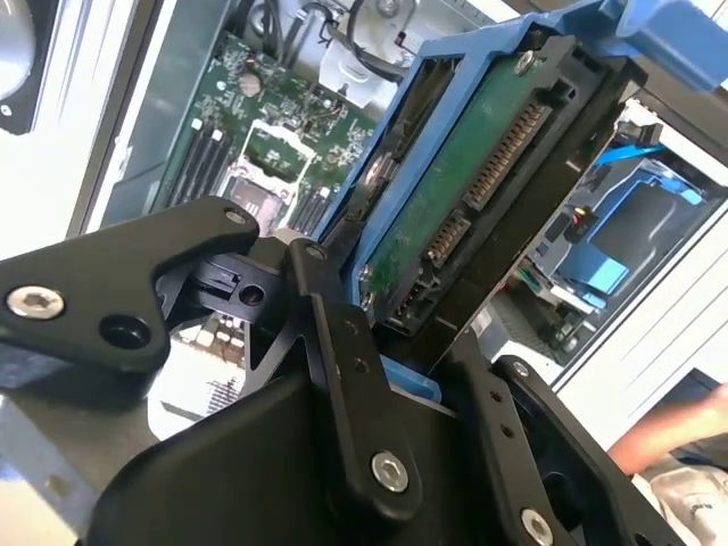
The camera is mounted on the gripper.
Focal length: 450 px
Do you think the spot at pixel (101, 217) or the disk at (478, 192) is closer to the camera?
The disk at (478, 192)
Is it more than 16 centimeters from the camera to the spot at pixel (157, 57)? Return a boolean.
True
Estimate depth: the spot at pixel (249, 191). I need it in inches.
19 inches
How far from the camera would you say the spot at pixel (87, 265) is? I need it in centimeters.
7 centimeters
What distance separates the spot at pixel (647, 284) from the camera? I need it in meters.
0.36 meters
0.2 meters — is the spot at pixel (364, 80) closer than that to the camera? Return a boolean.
False
